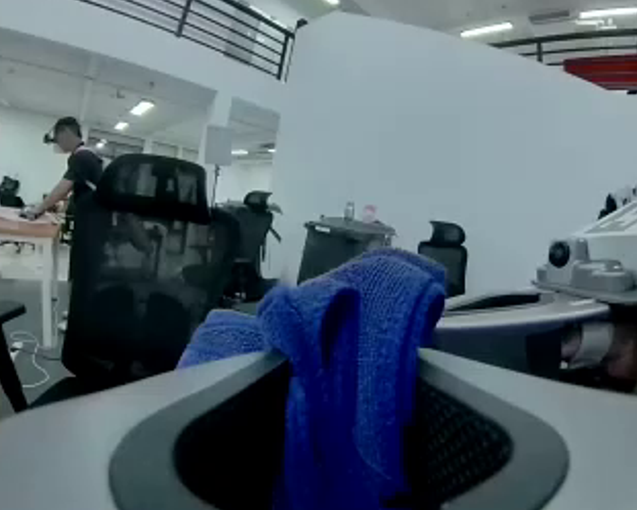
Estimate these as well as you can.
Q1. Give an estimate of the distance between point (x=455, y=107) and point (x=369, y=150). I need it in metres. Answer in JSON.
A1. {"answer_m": 0.93}

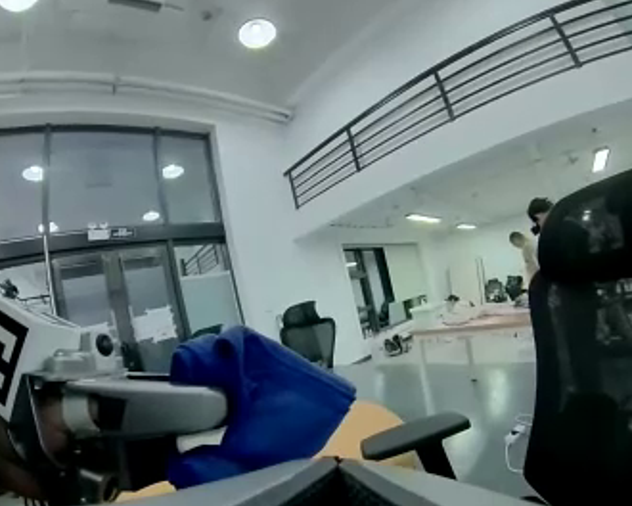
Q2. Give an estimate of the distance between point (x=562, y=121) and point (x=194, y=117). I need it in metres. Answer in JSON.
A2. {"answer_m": 5.02}

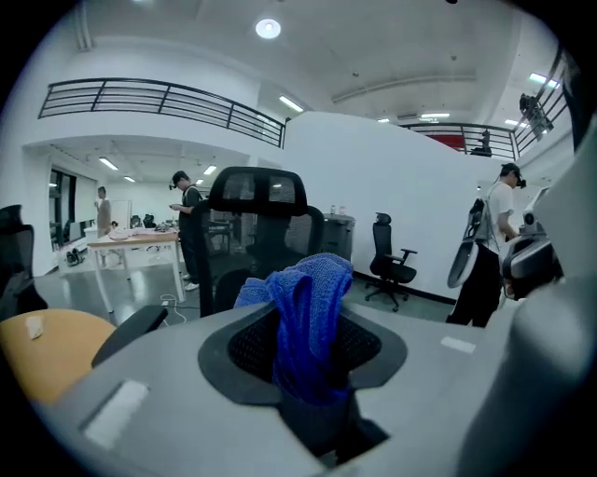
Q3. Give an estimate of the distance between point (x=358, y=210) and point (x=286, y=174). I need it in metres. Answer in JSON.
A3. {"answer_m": 2.11}

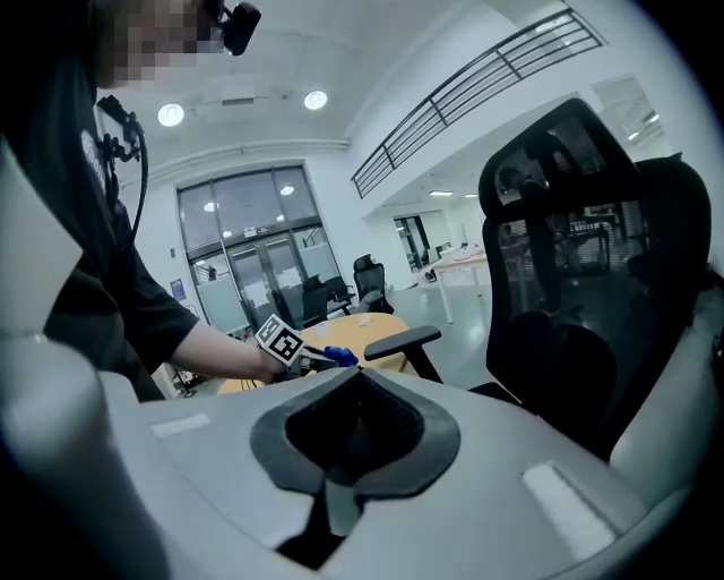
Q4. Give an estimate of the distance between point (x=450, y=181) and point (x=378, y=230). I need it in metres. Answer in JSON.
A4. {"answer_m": 2.52}

